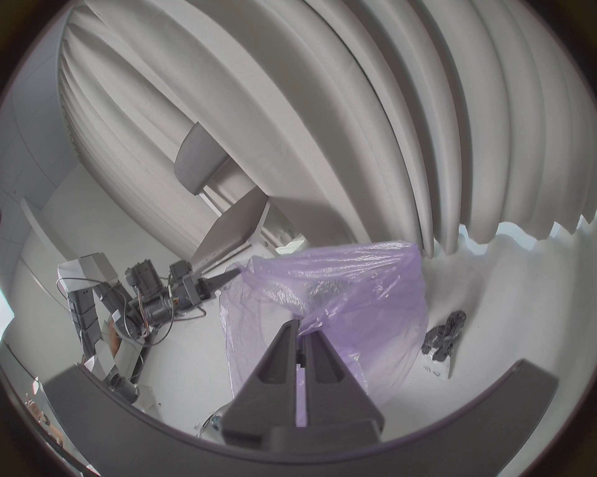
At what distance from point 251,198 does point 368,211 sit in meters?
0.378

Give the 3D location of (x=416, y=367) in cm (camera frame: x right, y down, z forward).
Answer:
(32.4, 34.8, 30.1)

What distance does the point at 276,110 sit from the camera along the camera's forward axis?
317 mm

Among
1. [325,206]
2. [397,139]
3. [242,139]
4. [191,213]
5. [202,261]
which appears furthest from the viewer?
[191,213]

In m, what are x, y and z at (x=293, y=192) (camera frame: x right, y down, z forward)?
(-0.015, -0.157, 0.514)

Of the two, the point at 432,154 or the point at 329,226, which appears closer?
the point at 432,154

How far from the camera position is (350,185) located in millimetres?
392

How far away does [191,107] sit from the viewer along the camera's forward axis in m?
0.312

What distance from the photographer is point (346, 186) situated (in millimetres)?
388

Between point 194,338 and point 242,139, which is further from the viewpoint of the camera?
point 194,338

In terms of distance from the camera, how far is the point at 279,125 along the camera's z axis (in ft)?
1.225

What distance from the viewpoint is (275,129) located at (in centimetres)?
39.1

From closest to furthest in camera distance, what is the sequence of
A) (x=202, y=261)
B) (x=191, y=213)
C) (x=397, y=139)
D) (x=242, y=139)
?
1. (x=397, y=139)
2. (x=242, y=139)
3. (x=202, y=261)
4. (x=191, y=213)

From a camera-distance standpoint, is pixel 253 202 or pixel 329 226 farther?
pixel 329 226

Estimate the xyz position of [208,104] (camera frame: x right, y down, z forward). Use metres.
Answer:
(-0.243, -0.365, 0.318)

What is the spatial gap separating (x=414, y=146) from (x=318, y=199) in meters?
0.344

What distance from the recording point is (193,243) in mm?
1334

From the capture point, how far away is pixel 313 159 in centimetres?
39.5

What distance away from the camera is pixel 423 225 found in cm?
36.4

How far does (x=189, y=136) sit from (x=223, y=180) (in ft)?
0.819

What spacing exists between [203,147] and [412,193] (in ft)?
2.407

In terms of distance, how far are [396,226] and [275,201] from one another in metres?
0.419

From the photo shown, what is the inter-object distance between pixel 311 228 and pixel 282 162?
0.266 meters
